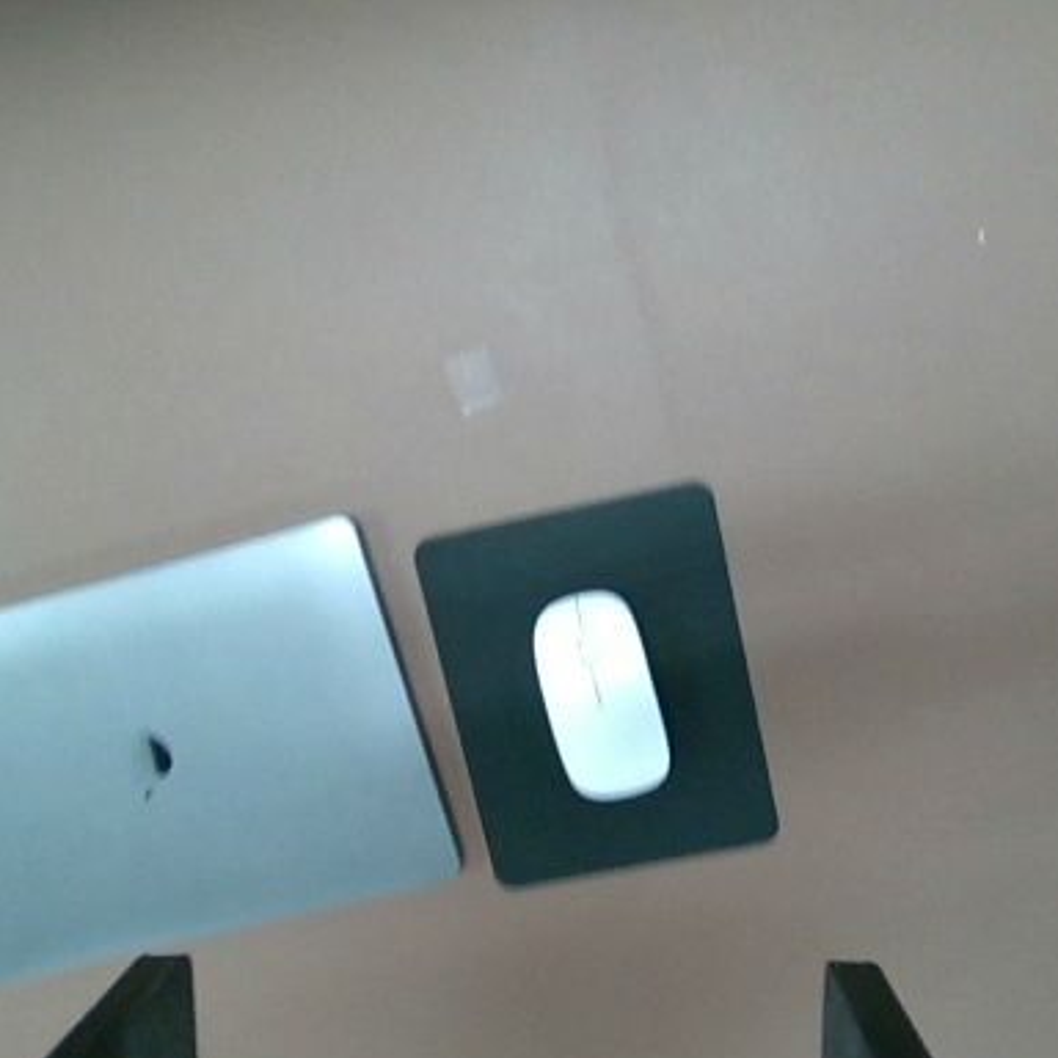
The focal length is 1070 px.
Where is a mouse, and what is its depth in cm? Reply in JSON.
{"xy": [590, 665], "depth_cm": 55.7}
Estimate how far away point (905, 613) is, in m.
0.568
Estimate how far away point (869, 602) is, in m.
0.568
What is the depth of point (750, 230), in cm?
53.4
